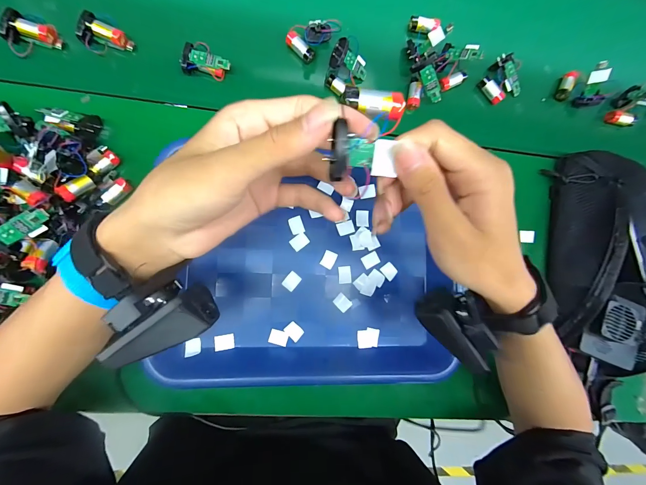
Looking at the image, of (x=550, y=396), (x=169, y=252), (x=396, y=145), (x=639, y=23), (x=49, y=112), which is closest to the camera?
(x=396, y=145)

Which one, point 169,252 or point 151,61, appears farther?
point 151,61

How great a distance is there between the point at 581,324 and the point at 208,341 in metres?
0.425

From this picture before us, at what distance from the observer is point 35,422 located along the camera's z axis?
0.730 ft

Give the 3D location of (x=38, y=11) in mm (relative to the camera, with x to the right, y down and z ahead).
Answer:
(-322, -261, 325)

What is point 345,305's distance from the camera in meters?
0.337

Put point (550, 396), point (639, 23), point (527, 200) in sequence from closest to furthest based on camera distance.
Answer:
1. point (550, 396)
2. point (527, 200)
3. point (639, 23)

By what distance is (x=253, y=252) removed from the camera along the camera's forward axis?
330 millimetres

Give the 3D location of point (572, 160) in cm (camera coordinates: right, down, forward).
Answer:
(32.4, -10.6, 37.3)

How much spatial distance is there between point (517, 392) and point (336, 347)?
0.591 ft

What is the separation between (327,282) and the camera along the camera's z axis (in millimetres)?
336

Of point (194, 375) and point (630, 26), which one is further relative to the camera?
point (630, 26)

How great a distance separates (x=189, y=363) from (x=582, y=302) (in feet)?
1.468

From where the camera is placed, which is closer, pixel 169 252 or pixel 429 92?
pixel 169 252

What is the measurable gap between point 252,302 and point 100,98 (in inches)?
11.37

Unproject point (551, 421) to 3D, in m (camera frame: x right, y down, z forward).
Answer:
(0.211, 0.166, 0.266)

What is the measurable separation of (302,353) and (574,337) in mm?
315

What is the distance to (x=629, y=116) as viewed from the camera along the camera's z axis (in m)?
0.397

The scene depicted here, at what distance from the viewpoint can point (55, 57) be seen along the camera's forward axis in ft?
1.071

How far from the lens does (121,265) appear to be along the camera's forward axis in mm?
170

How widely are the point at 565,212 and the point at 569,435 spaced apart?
25.2cm

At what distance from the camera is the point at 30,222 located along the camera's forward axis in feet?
0.819

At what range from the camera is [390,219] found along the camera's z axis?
0.187 m
